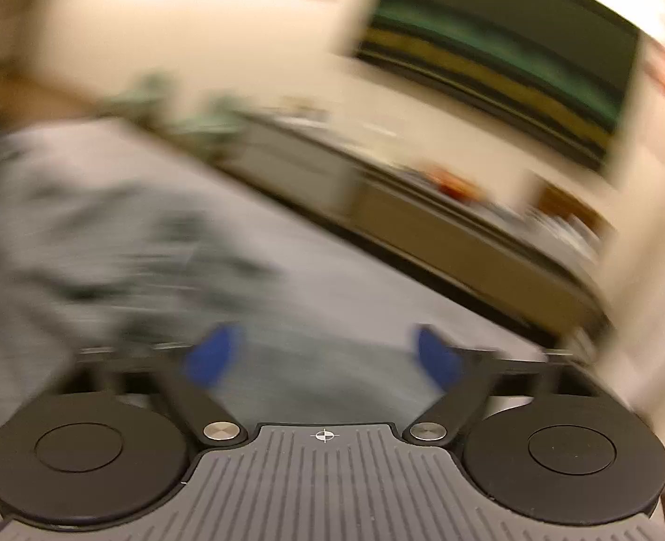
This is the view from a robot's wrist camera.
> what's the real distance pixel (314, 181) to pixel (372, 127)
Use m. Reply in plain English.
0.43 m or so.
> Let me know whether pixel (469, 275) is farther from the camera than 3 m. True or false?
False
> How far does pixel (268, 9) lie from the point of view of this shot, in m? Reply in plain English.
Somewhere near 1.55 m.
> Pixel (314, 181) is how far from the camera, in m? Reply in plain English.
Estimated at 1.42 m.
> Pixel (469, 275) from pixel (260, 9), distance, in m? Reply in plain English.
roughly 1.81 m
